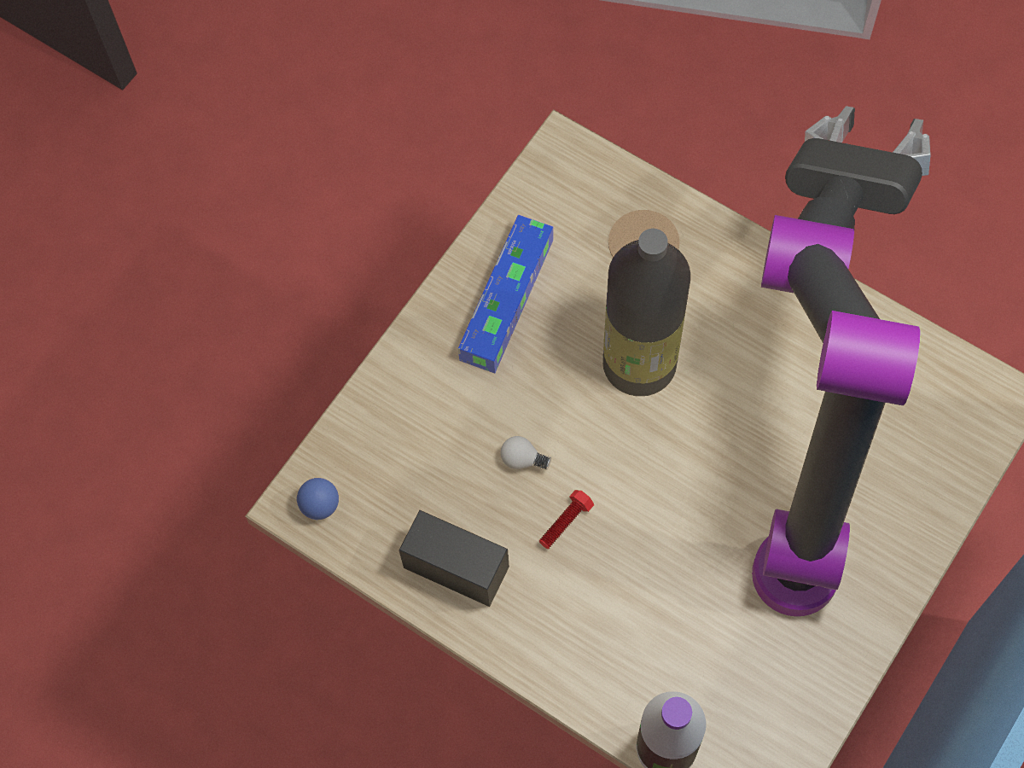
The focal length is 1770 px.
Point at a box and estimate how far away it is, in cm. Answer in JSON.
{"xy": [506, 293], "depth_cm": 209.2}
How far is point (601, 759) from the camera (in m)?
2.79
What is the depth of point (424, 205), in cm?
317.6
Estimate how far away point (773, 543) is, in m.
1.87
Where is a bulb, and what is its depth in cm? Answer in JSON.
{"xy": [522, 454], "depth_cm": 201.6}
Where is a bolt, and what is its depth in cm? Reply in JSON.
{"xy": [567, 517], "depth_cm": 200.4}
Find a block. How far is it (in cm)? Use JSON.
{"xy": [454, 558], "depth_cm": 193.4}
